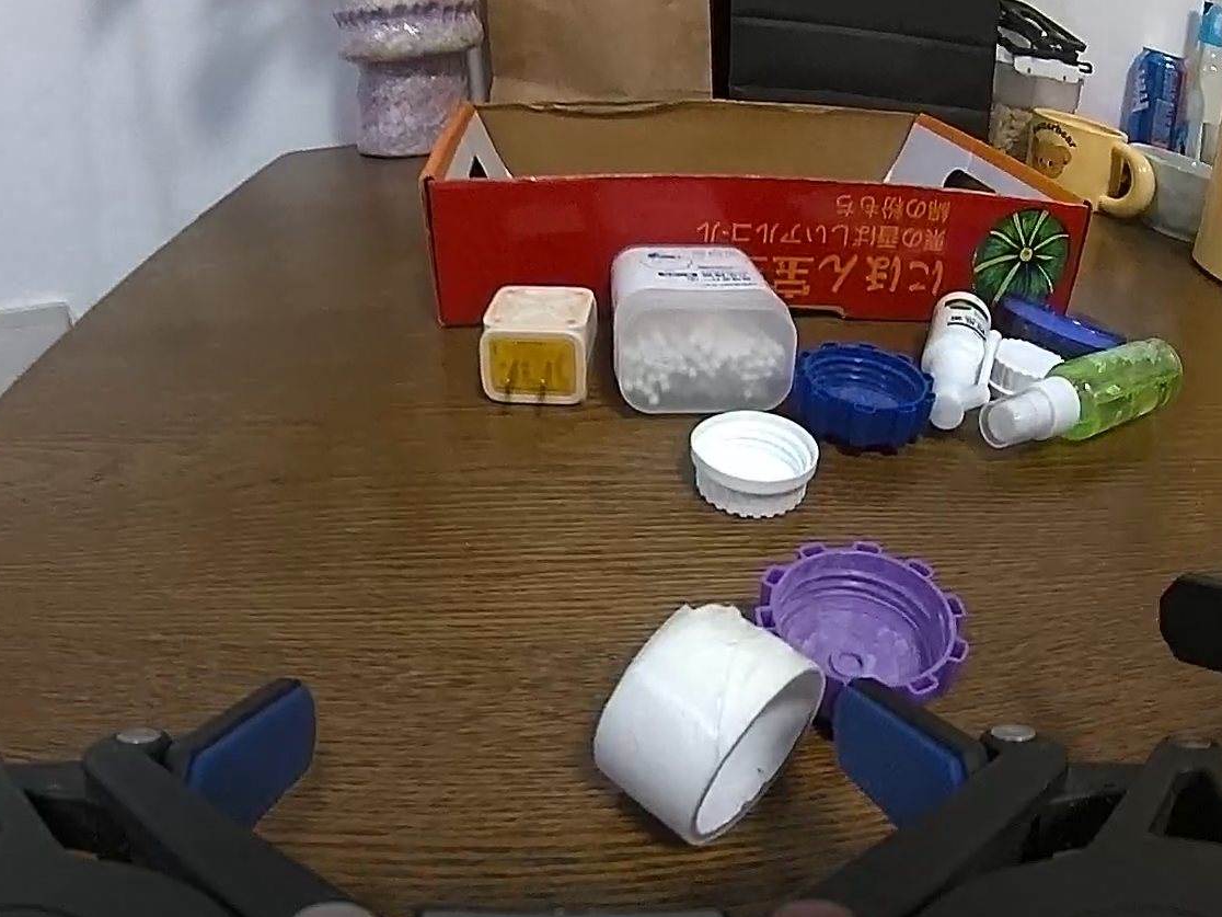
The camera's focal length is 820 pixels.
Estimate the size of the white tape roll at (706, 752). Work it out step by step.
True size ≈ 4.3 cm
Opposite edges: (638, 806), (769, 631)
Size in pixels = sqrt((769 - 638)^2 + (806 - 631)^2) = 219 px
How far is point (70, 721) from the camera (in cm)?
18.8
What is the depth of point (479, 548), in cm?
24.8
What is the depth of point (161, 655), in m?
0.21
